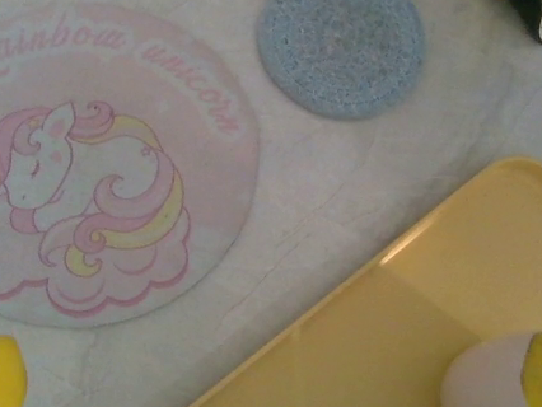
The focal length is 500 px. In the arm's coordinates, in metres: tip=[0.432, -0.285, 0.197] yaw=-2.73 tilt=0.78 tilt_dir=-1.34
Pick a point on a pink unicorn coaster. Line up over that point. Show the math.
Pink unicorn coaster: pixel (79, 165)
Spot straight below the gripper: (212, 344)
Error right in the picture: about -0.073 m
Error up in the picture: about 0.090 m
Picture right, in the arm's axes = (cos(yaw), sin(yaw)) = (cos(-2.73), sin(-2.73)) = (-0.916, -0.400)
Picture up, in the arm's axes = (-sin(yaw), cos(yaw)) = (0.400, -0.916)
Move = error right * picture right + error up * picture up = -0.073 * (-0.916, -0.400) + 0.090 * (0.400, -0.916) = (0.103, -0.053) m
Target = tip + move = (0.432, -0.285) + (0.103, -0.053) = (0.535, -0.338) m
Distance to move = sqrt(0.103^2 + (-0.053)^2) = 0.116 m
Lined up before moving (within 0.02 m)? 0.116 >= 0.02, so no
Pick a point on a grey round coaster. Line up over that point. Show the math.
Grey round coaster: pixel (340, 38)
Spot straight below the gripper: (212, 344)
Error right in the picture: about 0.071 m
Error up in the picture: about 0.176 m
Picture right, in the arm's axes = (cos(yaw), sin(yaw)) = (cos(-2.73), sin(-2.73)) = (-0.916, -0.400)
Picture up, in the arm's axes = (-sin(yaw), cos(yaw)) = (0.400, -0.916)
Move = error right * picture right + error up * picture up = 0.071 * (-0.916, -0.400) + 0.176 * (0.400, -0.916) = (0.005, -0.190) m
Target = tip + move = (0.432, -0.285) + (0.005, -0.190) = (0.437, -0.475) m
Distance to move = sqrt(0.005^2 + (-0.190)^2) = 0.190 m
Lined up before moving (within 0.02 m)? 0.190 >= 0.02, so no
